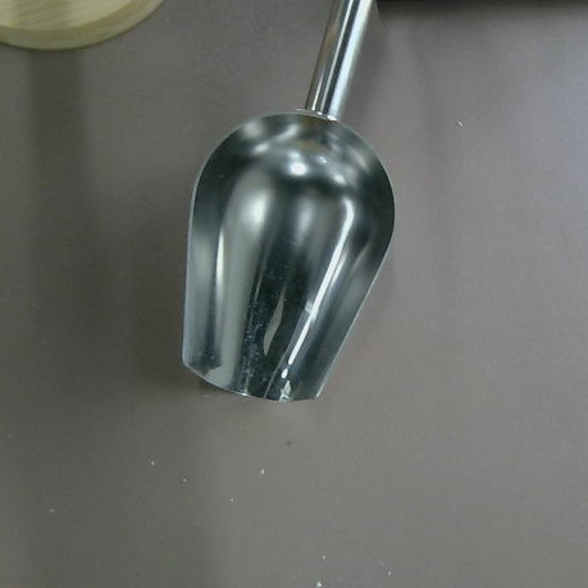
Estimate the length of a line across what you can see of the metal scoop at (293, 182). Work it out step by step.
Physical span ≈ 9.1 cm
Endpoints: (200, 172), (391, 194)
Span in pixels = √((391 − 200)² + (194 − 172)²) = 192 px
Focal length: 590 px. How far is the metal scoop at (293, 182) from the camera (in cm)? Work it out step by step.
Depth = focal length × physical span ÷ span in pixels = 590 × 9.1 ÷ 192 = 28.0 cm
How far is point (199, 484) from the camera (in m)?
0.312
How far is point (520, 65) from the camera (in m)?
0.344
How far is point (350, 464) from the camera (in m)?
0.322
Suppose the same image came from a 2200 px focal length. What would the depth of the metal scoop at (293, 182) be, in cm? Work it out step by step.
Depth = focal length × physical span ÷ span in pixels = 2200 × 9.1 ÷ 192 = 104.3 cm
